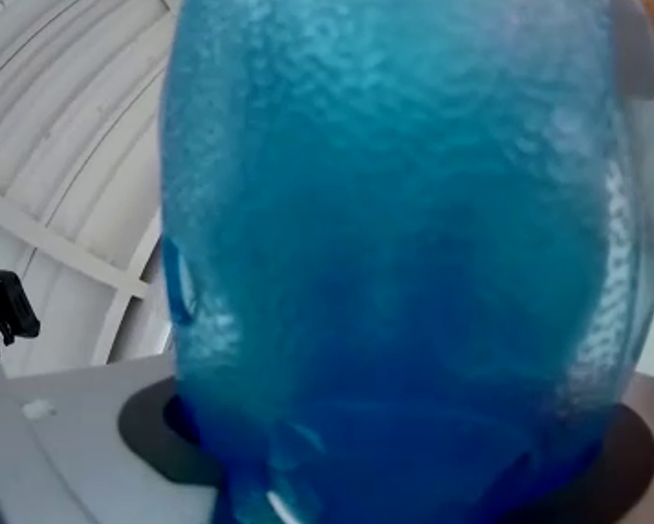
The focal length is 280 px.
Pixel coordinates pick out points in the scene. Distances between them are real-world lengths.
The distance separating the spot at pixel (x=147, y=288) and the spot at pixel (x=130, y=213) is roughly 0.5 m.
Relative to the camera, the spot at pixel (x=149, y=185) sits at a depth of 1.7 m.
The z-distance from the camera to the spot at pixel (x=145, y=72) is 1.5 m.
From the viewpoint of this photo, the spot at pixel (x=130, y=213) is 1.6 m away.
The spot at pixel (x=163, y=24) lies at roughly 1.4 m from the camera.
